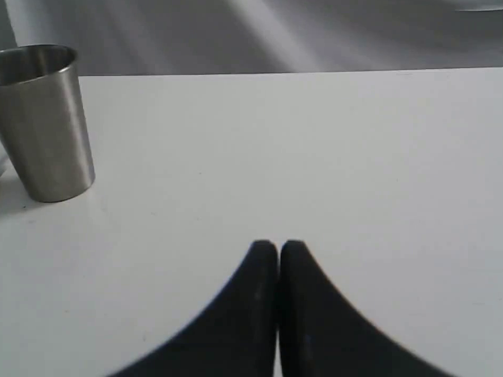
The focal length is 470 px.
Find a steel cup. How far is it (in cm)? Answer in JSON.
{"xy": [35, 120], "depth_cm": 38.1}
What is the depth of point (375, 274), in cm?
35.7
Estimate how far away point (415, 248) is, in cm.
38.0
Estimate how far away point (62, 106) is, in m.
0.391
